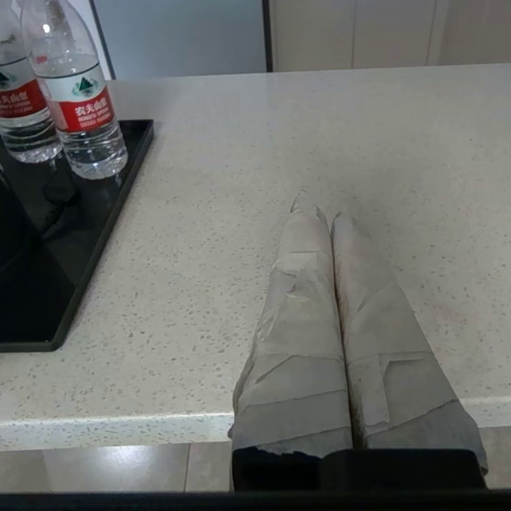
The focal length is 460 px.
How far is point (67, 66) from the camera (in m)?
0.433
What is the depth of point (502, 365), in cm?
30.5
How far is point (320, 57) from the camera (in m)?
1.758
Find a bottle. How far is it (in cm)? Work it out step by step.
Location: (55, 33)
Edges: (44, 95), (103, 77)
Size in pixels = sqrt((103 - 44)**2 + (95 - 77)**2) = 62 px
Real size ~ 6.1 cm
Distance = focal length * real size / size in pixels = 460 * 6.1 / 62 = 45.3 cm
